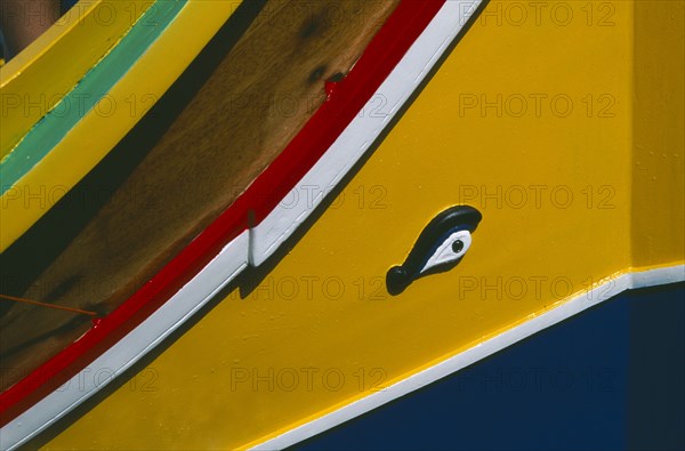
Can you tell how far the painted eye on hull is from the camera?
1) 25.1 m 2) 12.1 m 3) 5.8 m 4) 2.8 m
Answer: 4)
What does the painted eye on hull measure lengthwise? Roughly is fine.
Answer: 0.2 m
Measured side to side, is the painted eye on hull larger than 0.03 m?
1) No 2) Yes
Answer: 2)
